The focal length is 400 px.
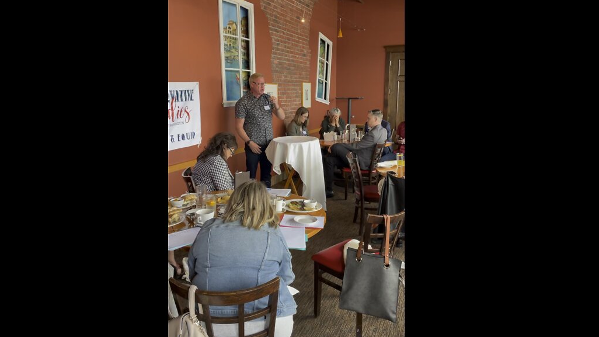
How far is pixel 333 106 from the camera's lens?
8864 mm

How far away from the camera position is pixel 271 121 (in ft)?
16.3

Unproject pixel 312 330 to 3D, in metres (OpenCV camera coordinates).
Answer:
(0.08, 1.03, 2.60)

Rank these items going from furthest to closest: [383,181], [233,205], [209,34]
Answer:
[209,34] → [383,181] → [233,205]

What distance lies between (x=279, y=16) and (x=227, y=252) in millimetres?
5112

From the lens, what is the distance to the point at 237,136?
5136 mm

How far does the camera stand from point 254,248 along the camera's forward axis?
1.79 meters

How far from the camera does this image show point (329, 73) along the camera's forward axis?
843 centimetres

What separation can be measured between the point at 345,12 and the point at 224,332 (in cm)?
805

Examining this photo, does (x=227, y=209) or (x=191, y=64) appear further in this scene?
(x=191, y=64)

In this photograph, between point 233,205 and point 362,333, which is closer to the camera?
point 233,205

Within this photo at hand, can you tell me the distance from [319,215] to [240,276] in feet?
3.09

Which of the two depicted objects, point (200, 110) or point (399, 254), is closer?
point (399, 254)

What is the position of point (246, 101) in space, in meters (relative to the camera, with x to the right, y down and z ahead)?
(-0.64, -0.80, 4.73)

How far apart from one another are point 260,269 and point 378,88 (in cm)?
739

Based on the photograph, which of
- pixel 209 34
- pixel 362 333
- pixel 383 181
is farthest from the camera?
pixel 209 34

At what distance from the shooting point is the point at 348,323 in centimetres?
269

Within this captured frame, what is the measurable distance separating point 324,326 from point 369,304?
55 cm

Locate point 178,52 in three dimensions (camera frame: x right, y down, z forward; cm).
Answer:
(-122, -117, 400)

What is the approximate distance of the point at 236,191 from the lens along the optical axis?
200cm

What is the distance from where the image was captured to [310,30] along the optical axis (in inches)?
289

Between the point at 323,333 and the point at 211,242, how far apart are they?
46.8 inches

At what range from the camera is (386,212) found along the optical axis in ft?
10.2
